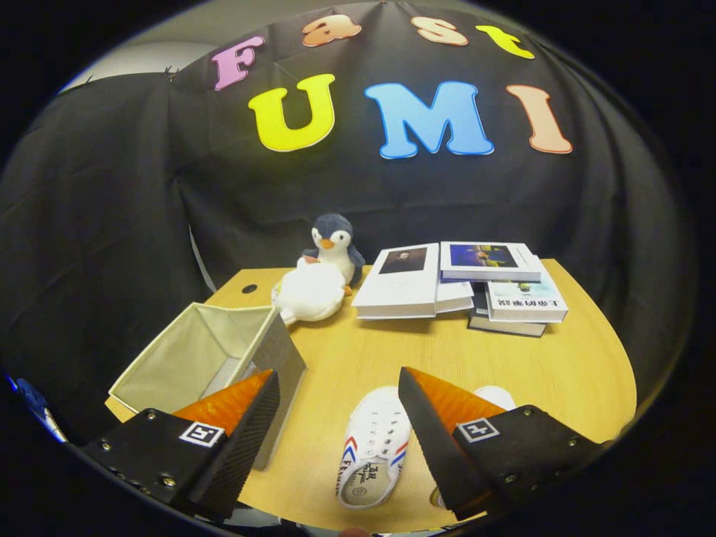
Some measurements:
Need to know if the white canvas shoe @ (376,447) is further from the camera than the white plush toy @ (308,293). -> No.
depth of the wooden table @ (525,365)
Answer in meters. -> The wooden table @ (525,365) sits about 0.315 meters away.
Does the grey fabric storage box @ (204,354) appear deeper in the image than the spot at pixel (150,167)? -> No.
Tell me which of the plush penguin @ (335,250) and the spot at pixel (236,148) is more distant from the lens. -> That's the spot at pixel (236,148).
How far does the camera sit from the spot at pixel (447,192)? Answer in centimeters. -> I'd estimate 69.1 centimeters.
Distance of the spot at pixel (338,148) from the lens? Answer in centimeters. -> About 69.2 centimeters from the camera.
